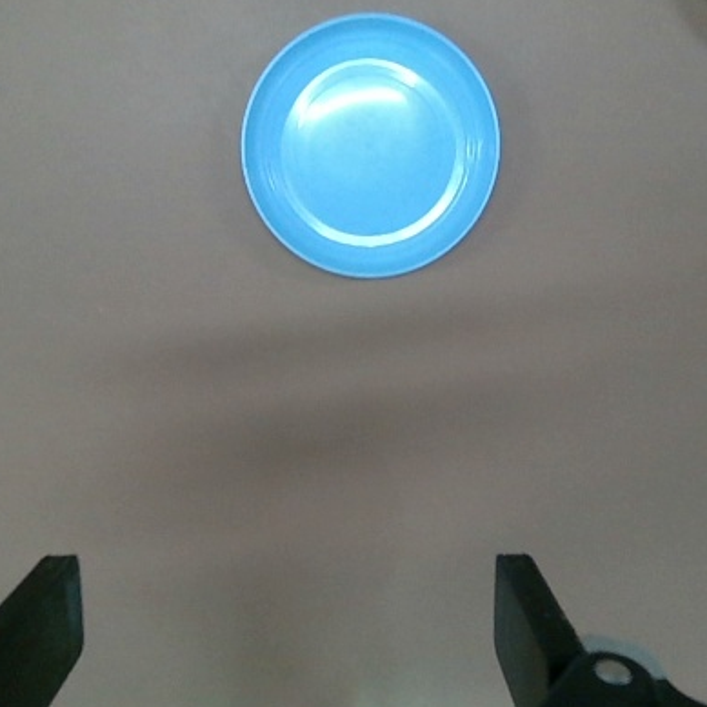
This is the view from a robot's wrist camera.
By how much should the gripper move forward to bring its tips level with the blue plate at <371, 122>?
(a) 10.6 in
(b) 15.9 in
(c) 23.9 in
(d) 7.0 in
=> b
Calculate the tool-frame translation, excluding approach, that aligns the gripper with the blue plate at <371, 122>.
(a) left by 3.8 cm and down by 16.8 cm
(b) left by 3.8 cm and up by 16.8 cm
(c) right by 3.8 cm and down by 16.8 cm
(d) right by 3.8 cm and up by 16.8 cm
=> d
